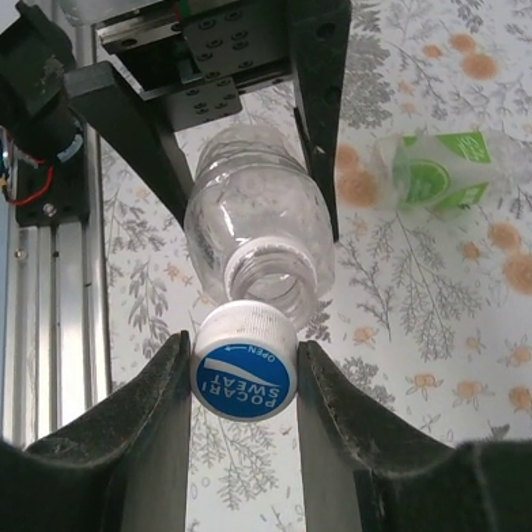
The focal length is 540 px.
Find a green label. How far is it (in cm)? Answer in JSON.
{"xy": [429, 178], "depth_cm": 46.9}
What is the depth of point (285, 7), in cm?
19.5
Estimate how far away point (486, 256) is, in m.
0.49
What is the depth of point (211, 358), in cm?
13.3
